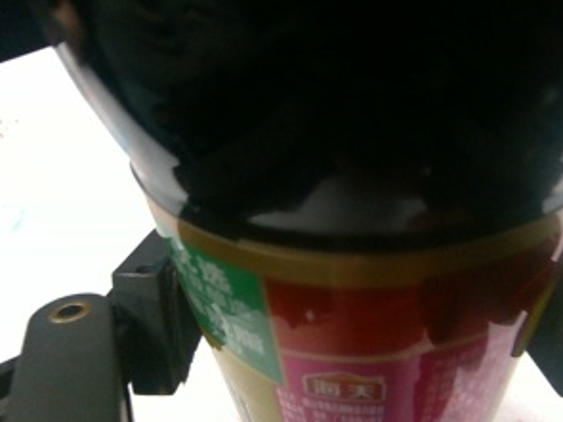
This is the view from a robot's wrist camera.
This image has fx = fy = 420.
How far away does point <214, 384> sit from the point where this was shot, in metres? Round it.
About 0.17m from the camera.

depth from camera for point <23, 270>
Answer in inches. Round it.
I'd estimate 9in.

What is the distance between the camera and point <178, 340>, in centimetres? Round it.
Point <178, 340> sits about 8cm away.

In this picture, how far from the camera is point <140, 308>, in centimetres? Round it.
Roughly 8cm from the viewpoint.

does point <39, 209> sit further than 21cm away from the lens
Yes

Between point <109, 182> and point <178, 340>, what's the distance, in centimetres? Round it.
~23cm

